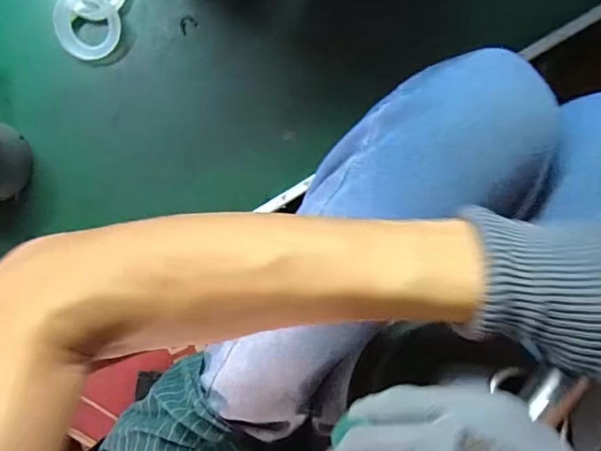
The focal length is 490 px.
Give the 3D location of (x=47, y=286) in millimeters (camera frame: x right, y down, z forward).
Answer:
(-110, 26, 203)

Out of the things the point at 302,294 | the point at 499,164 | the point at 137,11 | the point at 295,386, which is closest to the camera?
the point at 302,294

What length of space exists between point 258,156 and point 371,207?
7.07 inches

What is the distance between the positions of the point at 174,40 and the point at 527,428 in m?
0.404

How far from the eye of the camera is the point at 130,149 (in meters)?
0.459

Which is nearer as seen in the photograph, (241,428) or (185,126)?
(241,428)

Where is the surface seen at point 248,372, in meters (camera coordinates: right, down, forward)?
(-0.040, 0.110, 0.364)

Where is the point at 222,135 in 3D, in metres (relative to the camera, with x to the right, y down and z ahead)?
(-0.075, -0.085, 0.462)

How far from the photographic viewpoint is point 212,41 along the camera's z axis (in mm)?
444

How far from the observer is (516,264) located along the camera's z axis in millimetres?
216

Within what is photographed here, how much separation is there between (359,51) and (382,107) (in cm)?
14.6

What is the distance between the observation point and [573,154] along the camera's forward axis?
1.075ft

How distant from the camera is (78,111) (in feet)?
1.466

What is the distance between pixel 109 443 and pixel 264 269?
1.112 feet

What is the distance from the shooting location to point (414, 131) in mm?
307

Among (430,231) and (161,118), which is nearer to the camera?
(430,231)

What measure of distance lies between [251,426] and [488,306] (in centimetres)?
22.9

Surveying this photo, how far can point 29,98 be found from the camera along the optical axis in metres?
0.440

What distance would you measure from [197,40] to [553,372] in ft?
1.237

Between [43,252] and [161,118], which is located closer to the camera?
[43,252]

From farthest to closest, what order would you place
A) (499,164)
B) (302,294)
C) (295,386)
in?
(295,386) > (499,164) > (302,294)

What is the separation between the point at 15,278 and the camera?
8.21 inches

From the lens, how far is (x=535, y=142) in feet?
0.990
